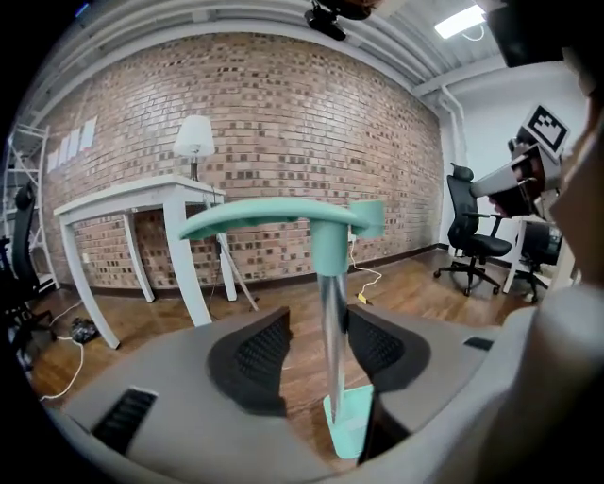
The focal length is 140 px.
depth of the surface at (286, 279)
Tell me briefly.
The surface at (286, 279) sits 108.1 centimeters from the camera.
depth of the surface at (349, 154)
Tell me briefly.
The surface at (349, 154) sits 104.1 centimeters from the camera.
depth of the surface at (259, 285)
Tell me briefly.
The surface at (259, 285) sits 101.2 centimeters from the camera.
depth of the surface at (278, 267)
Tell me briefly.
The surface at (278, 267) sits 104.4 centimeters from the camera.
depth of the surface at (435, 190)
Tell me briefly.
The surface at (435, 190) sits 156.5 centimeters from the camera.
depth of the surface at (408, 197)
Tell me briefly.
The surface at (408, 197) sits 137.0 centimeters from the camera.
